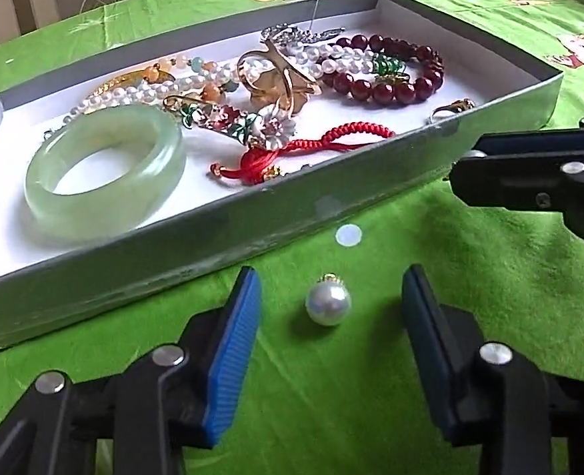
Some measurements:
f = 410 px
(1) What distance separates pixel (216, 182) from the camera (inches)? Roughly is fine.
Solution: Pixel (216, 182) sits about 7 inches away.
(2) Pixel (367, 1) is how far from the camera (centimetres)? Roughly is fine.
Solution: The depth is 27 centimetres.
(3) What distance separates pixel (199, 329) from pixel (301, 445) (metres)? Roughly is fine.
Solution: Just about 0.04 metres.
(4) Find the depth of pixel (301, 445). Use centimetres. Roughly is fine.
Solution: 10 centimetres, roughly.
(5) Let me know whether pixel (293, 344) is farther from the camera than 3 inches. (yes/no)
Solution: Yes.
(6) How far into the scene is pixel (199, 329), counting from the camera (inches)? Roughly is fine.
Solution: That's 4 inches.
